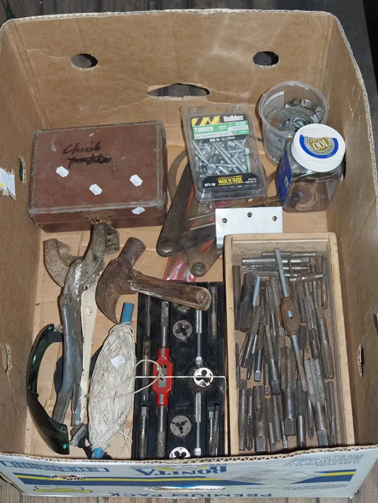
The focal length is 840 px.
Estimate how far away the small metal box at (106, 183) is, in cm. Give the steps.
Opposite edges: (30, 176), (167, 176)
True size parallel to the image plane ~ 19.0 cm
Apparent size = 167 - 30 = 137 px
Depth = focal length * true size / apparent size = 840 * 19.0 / 137 = 116.5 cm
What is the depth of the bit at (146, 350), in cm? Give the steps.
Opposite edges: (147, 295), (145, 404)
True size parallel to the image plane ~ 13.8 cm
Apparent size = sqrt((147 - 145)**2 + (404 - 295)**2) = 109 px
Depth = focal length * true size / apparent size = 840 * 13.8 / 109 = 106.3 cm
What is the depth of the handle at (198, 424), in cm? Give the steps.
Opposite edges: (197, 392), (197, 456)
True size parallel to the image plane ~ 7.9 cm
Apparent size = 456 - 392 = 64 px
Depth = focal length * true size / apparent size = 840 * 7.9 / 64 = 103.7 cm
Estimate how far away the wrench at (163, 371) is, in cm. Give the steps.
Opposite edges: (162, 301), (162, 458)
True size parallel to the image plane ~ 19.7 cm
Apparent size = 458 - 301 = 157 px
Depth = focal length * true size / apparent size = 840 * 19.7 / 157 = 105.4 cm
